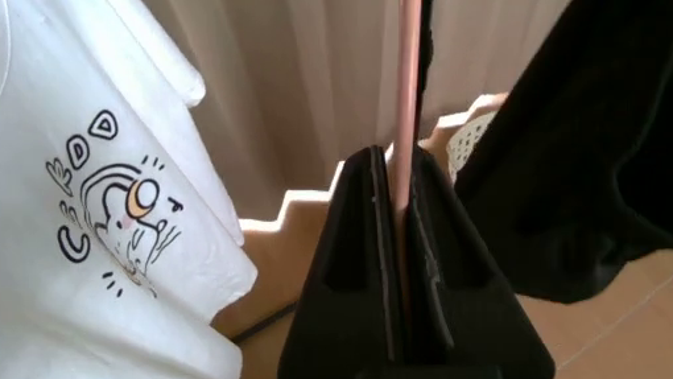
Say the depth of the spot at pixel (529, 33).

1375mm.

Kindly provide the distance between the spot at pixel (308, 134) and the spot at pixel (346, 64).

224mm.

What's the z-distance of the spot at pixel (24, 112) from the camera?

362mm.

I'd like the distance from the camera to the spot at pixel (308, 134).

1191mm.

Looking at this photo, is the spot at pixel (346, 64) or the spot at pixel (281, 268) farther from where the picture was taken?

The spot at pixel (281, 268).

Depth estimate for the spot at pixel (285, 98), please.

1055mm.

